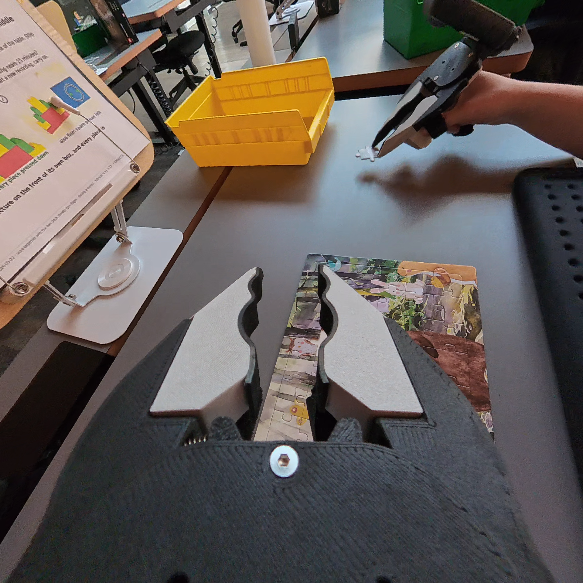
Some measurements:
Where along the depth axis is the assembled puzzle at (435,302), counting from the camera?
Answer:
29.3 cm
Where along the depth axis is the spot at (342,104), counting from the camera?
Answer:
58.6 cm
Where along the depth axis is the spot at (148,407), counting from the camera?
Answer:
6.4 cm
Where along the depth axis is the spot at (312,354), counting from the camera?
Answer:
28.9 cm
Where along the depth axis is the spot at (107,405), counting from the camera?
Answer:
6.5 cm
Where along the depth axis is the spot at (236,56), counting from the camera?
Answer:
329.9 cm
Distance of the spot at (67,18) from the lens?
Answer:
174.2 cm
